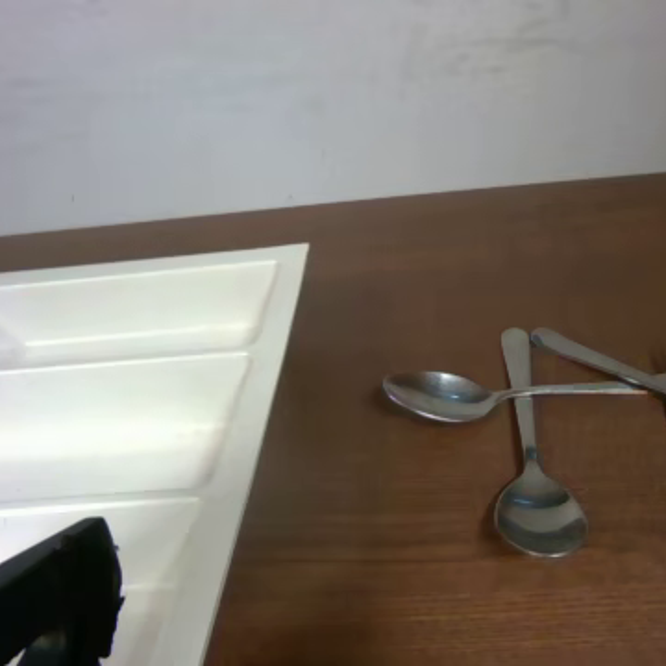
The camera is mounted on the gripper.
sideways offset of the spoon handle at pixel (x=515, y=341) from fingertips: 70 mm to the right
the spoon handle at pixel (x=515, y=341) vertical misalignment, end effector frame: 99 mm down
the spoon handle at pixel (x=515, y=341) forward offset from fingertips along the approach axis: 285 mm
